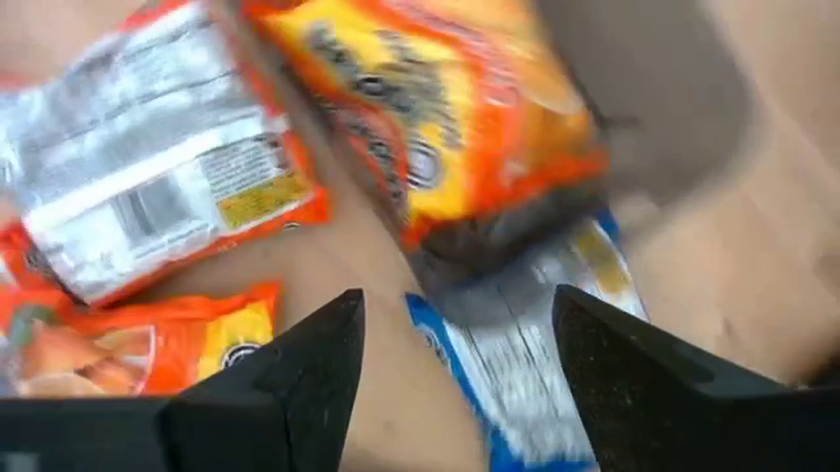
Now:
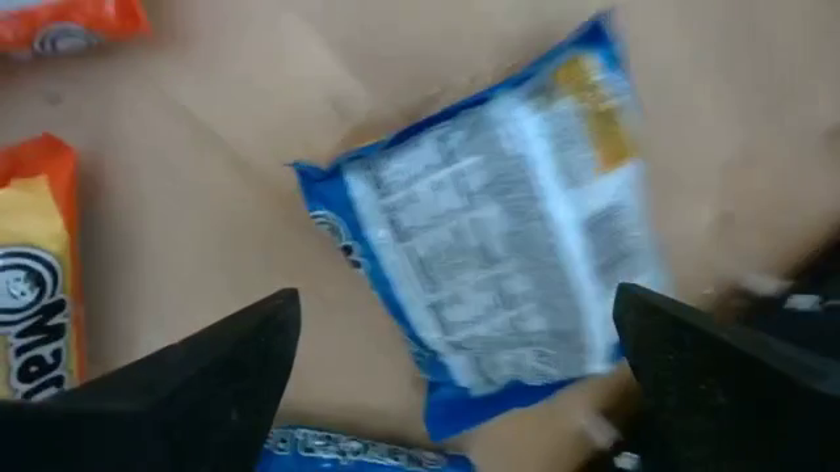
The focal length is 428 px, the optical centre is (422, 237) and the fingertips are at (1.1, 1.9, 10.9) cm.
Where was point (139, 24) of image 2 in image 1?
[325, 217]
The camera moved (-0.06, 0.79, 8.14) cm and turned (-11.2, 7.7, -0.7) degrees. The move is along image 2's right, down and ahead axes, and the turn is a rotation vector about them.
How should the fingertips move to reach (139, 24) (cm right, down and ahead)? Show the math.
Same point in image 1: (325, 217)
Lens distortion: small
Without the rotation = (325, 217) rotated by (11.2, -7.7, 0.7) degrees = (259, 127)
Shift in x = 259 - 139 = 120 px
Pixels from centre = 259 - 422 = -163 px
Depth = (focal length * move right - pixels from centre * move ahead) / shift = (428 * (-0.06) - (-163) * 8.14) / 120 = (-25.68 - (-1326.82)) / 120 = 1301.14 / 120 = 10.8 cm
Right of the camera = (x - centre x) * depth / focal length = (139 - 422) * 10.8 / 428 = -7.1 cm
Down from the camera = (y - centre y) * depth / focal length = (24 - 237) * 10.8 / 428 = -5.4 cm
From the fingertips = (right, down, depth) - fingertips = (-7.1, -5.4, 10.8) - (1.1, 1.9, 10.9) = (-8.2, -7.3, -0.1) cm
Between the fingers? no
